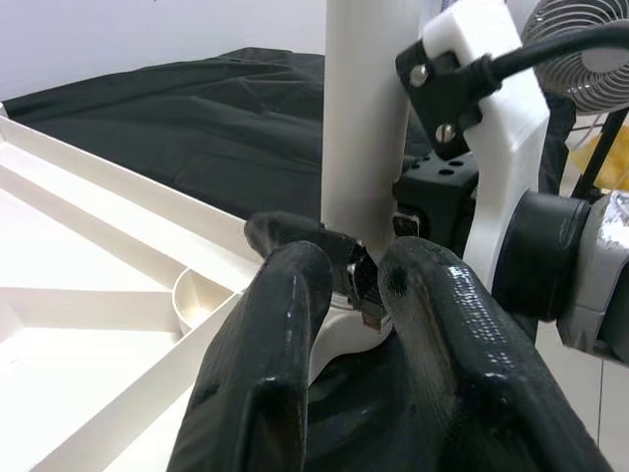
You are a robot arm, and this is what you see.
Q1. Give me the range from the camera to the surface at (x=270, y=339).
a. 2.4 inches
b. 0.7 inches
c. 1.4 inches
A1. a

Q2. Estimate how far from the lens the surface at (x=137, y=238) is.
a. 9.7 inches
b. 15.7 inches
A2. a

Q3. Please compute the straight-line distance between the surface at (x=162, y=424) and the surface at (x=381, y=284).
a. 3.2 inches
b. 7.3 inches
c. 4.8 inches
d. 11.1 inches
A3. c

